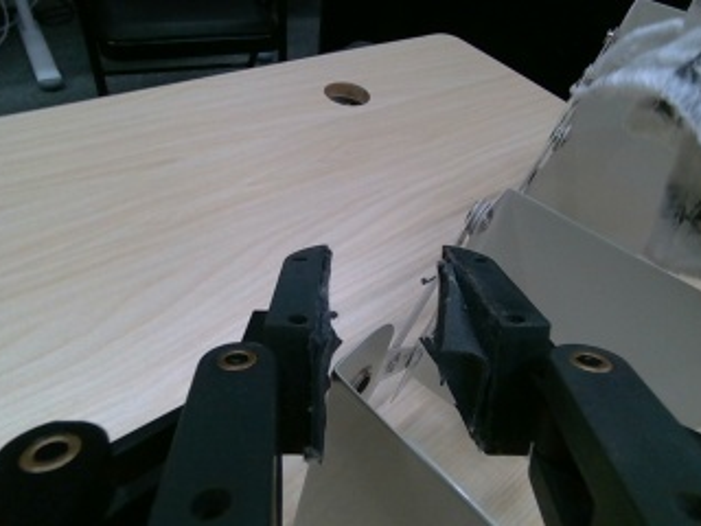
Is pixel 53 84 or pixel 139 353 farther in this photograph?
pixel 53 84

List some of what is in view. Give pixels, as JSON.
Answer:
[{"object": "beige end plate", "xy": [373, 461]}]

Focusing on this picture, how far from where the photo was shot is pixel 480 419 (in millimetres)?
79

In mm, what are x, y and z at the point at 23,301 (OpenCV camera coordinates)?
(-197, 23, 280)

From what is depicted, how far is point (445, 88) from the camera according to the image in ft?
1.805

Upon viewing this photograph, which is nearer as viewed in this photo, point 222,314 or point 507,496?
point 507,496

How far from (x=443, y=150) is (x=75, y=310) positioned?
1.122ft

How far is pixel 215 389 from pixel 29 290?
28.7 cm

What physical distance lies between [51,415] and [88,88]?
1601 millimetres

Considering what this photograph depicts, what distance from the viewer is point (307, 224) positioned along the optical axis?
14.35 inches

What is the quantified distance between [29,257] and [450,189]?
0.326 m

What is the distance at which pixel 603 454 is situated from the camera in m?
0.052

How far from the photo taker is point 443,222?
1.285 feet

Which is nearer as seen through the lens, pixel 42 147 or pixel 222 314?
pixel 222 314

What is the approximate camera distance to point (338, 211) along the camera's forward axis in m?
0.379

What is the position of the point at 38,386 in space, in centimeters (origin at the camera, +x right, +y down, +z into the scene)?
(-16.6, 6.6, 24.9)

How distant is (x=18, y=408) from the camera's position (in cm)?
23.9

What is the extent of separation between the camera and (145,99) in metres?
0.442
